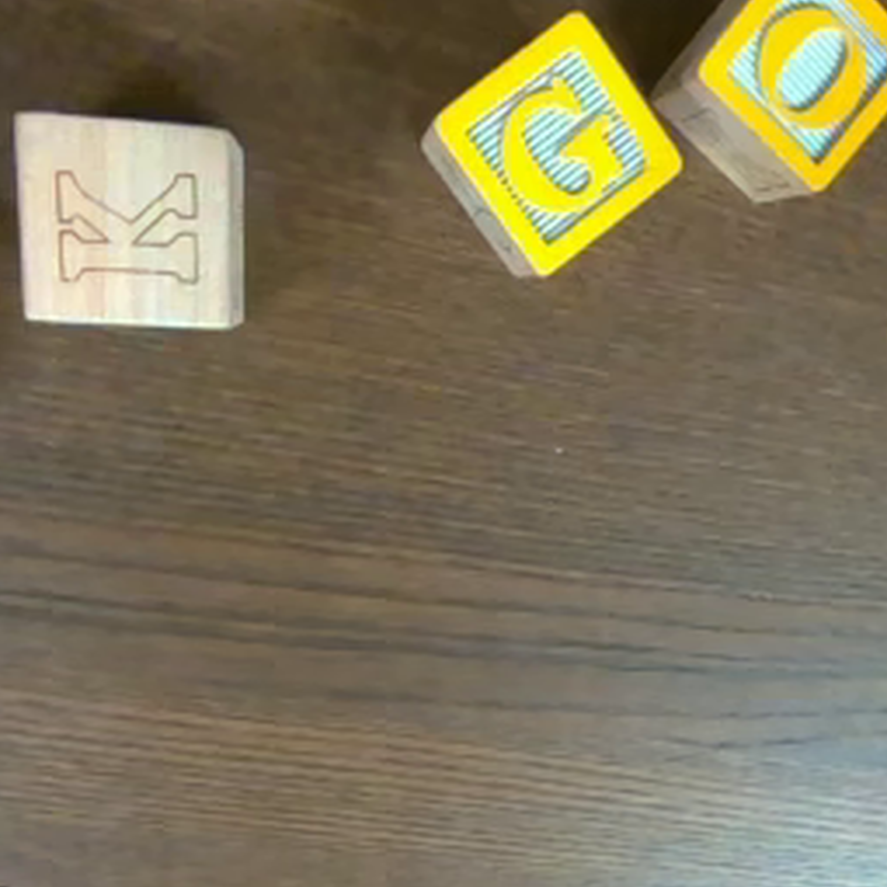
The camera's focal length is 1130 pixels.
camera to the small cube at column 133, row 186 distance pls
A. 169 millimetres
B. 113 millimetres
A. 169 millimetres
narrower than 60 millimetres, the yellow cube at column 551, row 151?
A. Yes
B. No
A. Yes
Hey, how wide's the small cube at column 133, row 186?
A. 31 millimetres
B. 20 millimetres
A. 31 millimetres
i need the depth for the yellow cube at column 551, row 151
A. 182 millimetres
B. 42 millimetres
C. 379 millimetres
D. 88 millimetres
A. 182 millimetres
